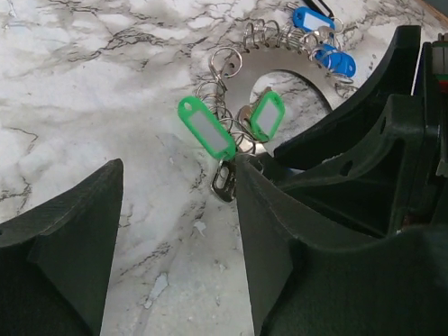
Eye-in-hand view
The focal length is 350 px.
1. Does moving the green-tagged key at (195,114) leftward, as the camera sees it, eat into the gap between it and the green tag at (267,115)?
No.
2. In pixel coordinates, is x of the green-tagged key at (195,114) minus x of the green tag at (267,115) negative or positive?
Negative.
